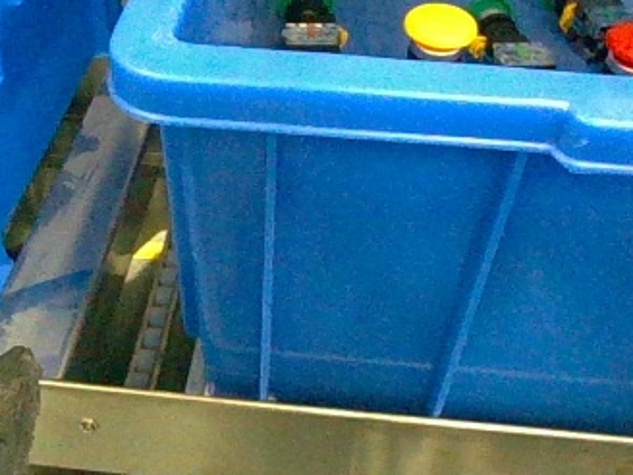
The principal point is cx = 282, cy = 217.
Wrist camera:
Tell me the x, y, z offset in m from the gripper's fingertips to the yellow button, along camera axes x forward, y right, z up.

[0.324, 0.082, 0.125]

